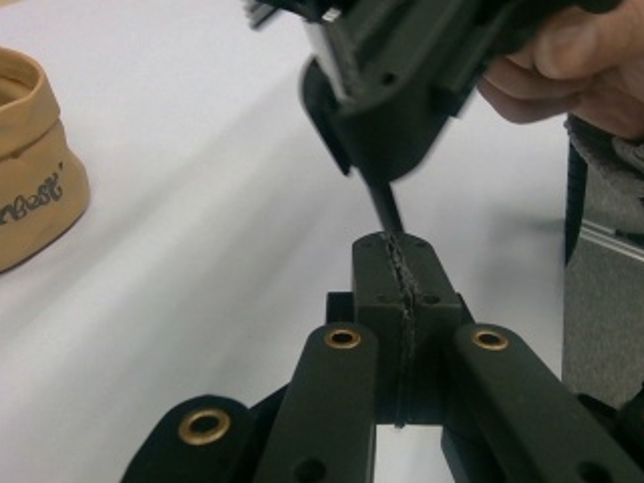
Input: How much distance separates the camera from the spot at [176, 365]?
A: 8 inches B: 17 inches
Output: A: 8 inches
Input: At what distance from the camera does the spot at [73, 97] appear?
A: 13 inches B: 5 inches C: 8 inches
Output: A: 13 inches
Input: How far does the camera sit from the spot at [174, 306]?
A: 6 inches B: 13 inches C: 9 inches D: 18 inches
Output: C: 9 inches
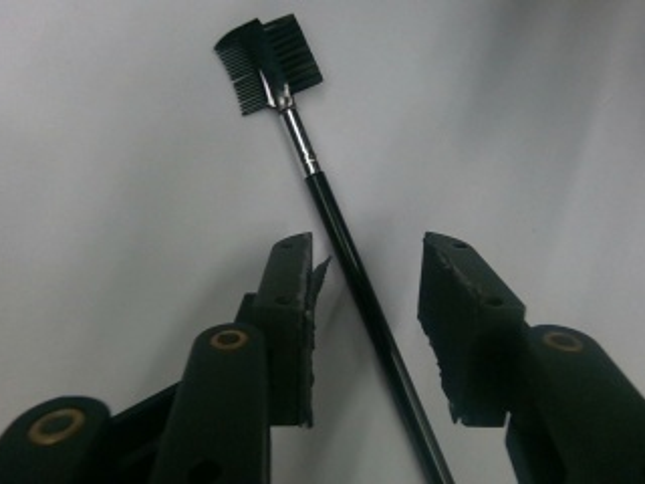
Input: How much distance separates the camera from the spot at [119, 166]?
A: 10 inches B: 5 inches C: 2 inches
Output: B: 5 inches
Input: At what distance from the camera does the spot at [242, 158] appear?
A: 5 inches B: 9 inches
Output: A: 5 inches
Input: How far does the camera sit from the spot at [514, 343]?
A: 6 inches B: 3 inches C: 12 inches
Output: B: 3 inches
